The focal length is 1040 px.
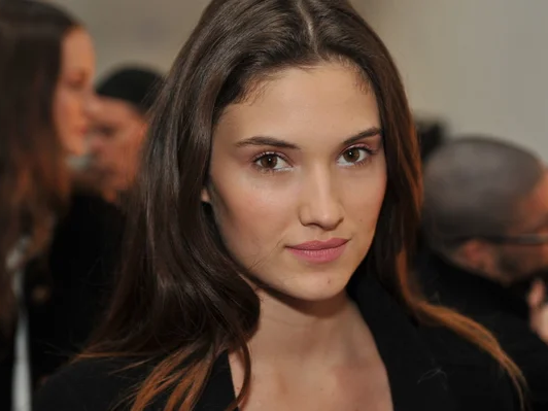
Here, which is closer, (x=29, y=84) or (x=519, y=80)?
(x=29, y=84)

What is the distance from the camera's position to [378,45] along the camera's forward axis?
5.42 feet

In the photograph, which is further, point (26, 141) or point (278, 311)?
point (26, 141)

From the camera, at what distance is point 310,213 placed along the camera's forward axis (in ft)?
5.04

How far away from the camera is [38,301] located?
257 centimetres

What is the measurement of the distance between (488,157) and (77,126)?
3.50ft

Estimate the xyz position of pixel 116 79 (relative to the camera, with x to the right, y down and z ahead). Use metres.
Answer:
(-0.53, -0.42, 3.50)

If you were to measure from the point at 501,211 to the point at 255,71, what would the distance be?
1161 mm

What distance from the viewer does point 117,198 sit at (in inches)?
87.5

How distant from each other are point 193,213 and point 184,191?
0.04m

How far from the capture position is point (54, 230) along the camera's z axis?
8.44 feet

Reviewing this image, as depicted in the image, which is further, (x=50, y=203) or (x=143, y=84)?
(x=143, y=84)

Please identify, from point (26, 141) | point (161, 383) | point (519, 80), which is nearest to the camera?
point (161, 383)

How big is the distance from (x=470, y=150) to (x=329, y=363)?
3.47 ft

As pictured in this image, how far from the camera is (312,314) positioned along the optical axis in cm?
171

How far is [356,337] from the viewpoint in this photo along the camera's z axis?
1807mm

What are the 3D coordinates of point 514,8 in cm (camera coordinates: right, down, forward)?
(80, -66, 347)

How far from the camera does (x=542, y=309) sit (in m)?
2.81

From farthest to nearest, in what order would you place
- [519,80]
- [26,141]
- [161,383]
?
1. [519,80]
2. [26,141]
3. [161,383]

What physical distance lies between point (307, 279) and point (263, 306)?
13 cm

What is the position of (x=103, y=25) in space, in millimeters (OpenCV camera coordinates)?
(-848, -896, 5155)

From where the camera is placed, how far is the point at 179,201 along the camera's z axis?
161cm

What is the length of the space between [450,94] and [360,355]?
2250 mm
